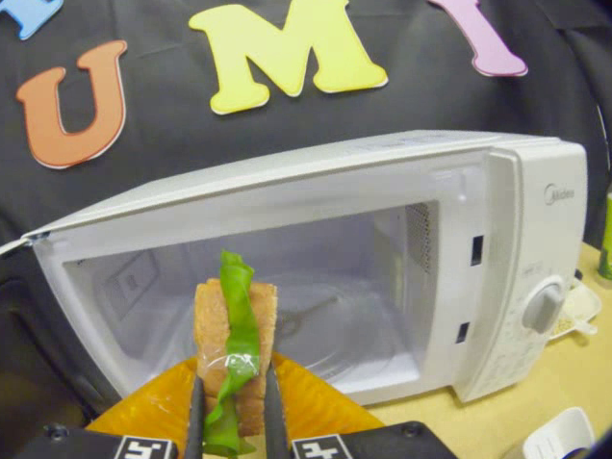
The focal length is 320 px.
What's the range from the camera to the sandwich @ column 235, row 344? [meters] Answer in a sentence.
Relative to the camera, the sandwich @ column 235, row 344 sits at a depth of 0.113 m.
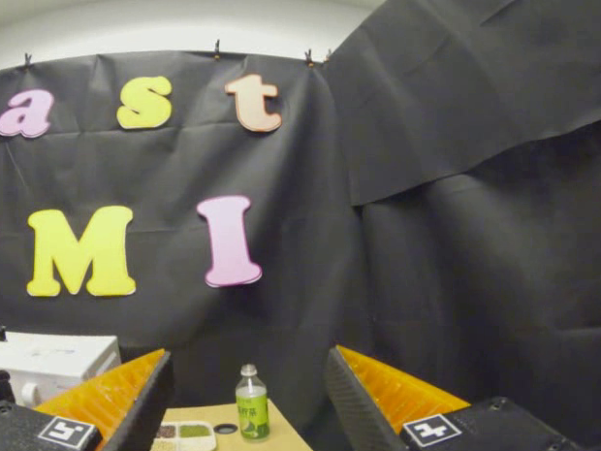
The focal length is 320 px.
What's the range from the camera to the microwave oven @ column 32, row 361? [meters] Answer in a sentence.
Relative to the camera, the microwave oven @ column 32, row 361 sits at a depth of 0.338 m.
